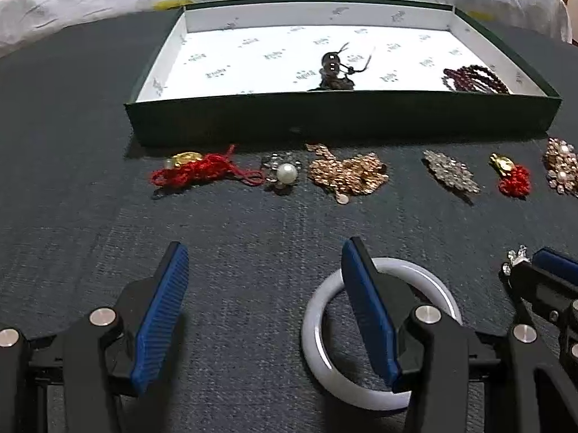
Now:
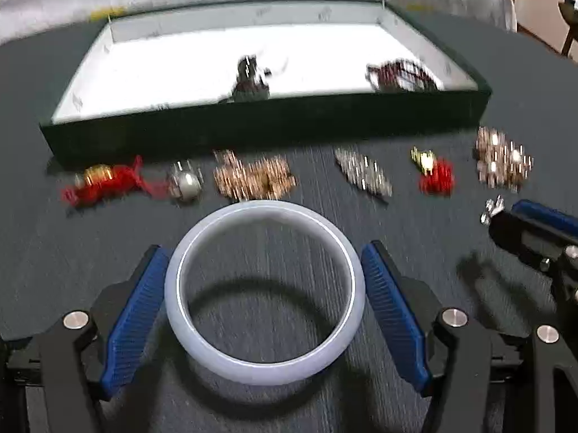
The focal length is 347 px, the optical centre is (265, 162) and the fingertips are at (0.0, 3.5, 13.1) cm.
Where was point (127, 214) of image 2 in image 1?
[219, 200]
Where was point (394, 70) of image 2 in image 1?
[470, 74]
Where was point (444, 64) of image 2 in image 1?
[514, 73]
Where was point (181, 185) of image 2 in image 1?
[279, 172]
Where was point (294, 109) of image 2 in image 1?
[385, 104]
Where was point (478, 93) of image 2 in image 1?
[548, 101]
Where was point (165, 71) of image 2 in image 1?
[245, 62]
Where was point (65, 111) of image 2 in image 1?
[146, 94]
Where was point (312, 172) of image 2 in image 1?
[402, 168]
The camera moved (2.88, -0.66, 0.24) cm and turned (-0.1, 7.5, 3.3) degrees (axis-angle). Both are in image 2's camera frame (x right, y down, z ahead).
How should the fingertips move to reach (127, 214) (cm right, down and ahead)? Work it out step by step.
In image 1: (219, 200)
Lens distortion: too large to triangulate
Estimated depth: about 18.2 cm
Right of the camera: about -7.7 cm
Down from the camera: about 2.9 cm
From the fingertips = (right, down, depth) - fingertips = (-7.7, 2.9, 18.2) - (0.0, 3.5, 13.1) = (-7.7, -0.6, 5.1) cm
Between the fingers? no
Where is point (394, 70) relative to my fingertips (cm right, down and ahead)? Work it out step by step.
In image 1: (470, 74)
Lens distortion: too large to triangulate
Estimated depth: about 28.6 cm
Right of the camera: about 11.5 cm
Down from the camera: about -8.2 cm
From the fingertips = (right, down, depth) - fingertips = (11.5, -8.2, 28.6) - (0.0, 3.5, 13.1) = (11.5, -11.7, 15.5) cm
Between the fingers? no
